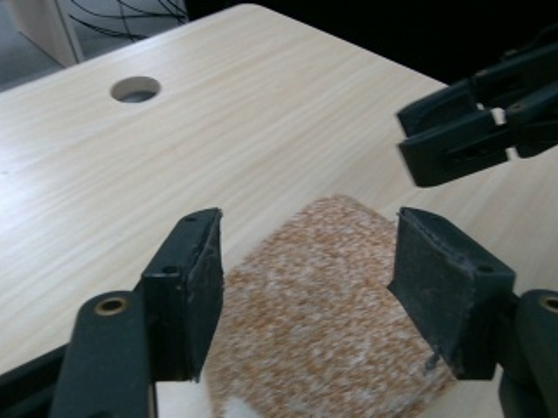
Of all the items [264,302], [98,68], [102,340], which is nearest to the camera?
[102,340]

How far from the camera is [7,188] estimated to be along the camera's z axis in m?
0.28

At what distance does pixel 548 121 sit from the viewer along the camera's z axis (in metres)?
0.14

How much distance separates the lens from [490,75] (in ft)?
0.63

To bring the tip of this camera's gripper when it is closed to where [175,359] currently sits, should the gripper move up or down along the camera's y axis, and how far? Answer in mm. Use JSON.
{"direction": "down", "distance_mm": 22}

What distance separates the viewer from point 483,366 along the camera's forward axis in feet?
0.24

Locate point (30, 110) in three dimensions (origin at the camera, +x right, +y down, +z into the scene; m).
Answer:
(-0.224, -0.089, 0.339)

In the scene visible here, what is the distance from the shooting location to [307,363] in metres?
0.22

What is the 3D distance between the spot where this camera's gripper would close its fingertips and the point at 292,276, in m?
0.14

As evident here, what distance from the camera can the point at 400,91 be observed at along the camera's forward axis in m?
0.41

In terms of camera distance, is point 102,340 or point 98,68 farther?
point 98,68

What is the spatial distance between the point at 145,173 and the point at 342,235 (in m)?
0.16

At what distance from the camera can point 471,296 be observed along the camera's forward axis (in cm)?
7.1

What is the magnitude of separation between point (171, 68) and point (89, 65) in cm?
8.3

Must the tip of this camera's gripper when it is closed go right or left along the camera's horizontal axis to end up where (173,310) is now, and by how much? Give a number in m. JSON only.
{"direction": "left", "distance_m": 0.029}

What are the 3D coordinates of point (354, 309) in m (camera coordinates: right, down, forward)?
(0.048, 0.064, 0.240)

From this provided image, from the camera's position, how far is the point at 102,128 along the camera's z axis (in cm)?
33.2

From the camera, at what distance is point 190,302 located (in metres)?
0.07

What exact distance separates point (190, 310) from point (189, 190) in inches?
9.10

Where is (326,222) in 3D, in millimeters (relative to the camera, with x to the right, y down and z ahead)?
(36, 10, 284)

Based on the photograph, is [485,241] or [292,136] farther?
[292,136]

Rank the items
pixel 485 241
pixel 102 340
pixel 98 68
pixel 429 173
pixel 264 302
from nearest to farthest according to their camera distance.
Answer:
pixel 102 340
pixel 429 173
pixel 264 302
pixel 485 241
pixel 98 68

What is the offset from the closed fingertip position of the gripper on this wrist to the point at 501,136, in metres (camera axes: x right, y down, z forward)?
(0.082, -0.037, 0.042)

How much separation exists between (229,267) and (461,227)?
0.18 meters

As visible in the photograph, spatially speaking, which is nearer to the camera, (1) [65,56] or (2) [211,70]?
(2) [211,70]

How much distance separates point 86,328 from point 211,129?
299 millimetres

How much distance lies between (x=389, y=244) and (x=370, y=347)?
80 millimetres
